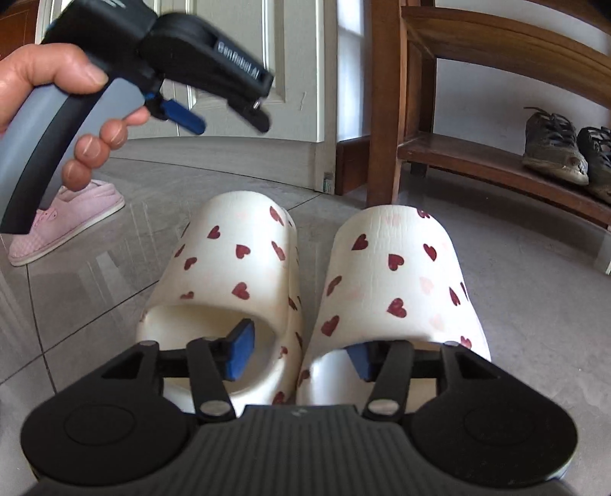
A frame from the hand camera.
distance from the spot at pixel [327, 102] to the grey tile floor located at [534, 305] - 14.5 inches.
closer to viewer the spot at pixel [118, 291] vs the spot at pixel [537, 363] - The spot at pixel [537, 363].
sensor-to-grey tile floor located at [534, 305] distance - 8.8 inches.
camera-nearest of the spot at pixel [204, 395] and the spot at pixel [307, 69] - The spot at pixel [204, 395].
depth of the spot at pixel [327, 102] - 14.1 inches.
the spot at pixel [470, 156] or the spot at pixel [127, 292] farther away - The spot at pixel [470, 156].
